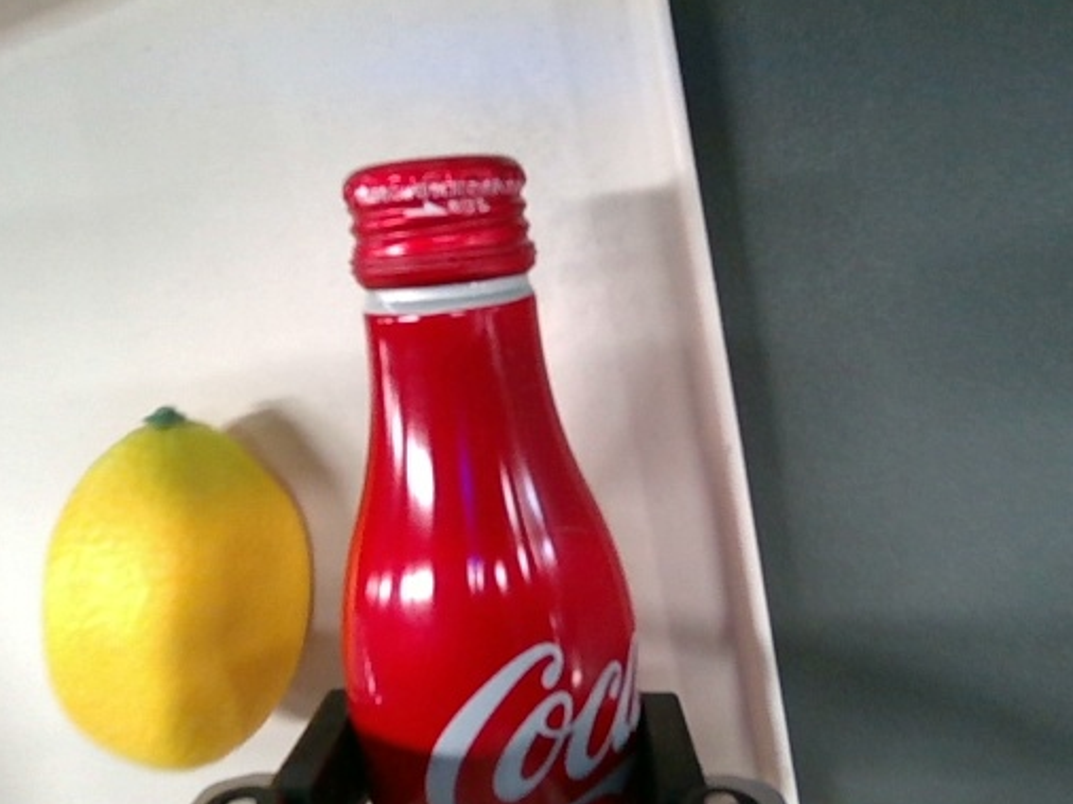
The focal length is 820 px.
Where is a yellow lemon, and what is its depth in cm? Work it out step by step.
Position in the image: (179, 571)
Edge pixels: (109, 747), (242, 448)
Apparent size = √((242 − 109)² + (747 − 448)²) = 327 px
Physical size ≈ 7.1 cm
Depth = focal length × physical size / apparent size = 820 × 7.1 / 327 = 17.8 cm
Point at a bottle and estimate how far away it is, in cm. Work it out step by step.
Position in the image: (488, 618)
Edge pixels: (350, 562), (615, 555)
Apparent size = √((615 − 350)² + (562 − 555)²) = 265 px
Physical size ≈ 4.3 cm
Depth = focal length × physical size / apparent size = 820 × 4.3 / 265 = 13.3 cm
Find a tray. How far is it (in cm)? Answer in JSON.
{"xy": [107, 143], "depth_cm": 20.5}
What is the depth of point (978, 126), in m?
0.151
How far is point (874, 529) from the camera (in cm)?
17.0
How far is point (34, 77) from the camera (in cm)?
20.8
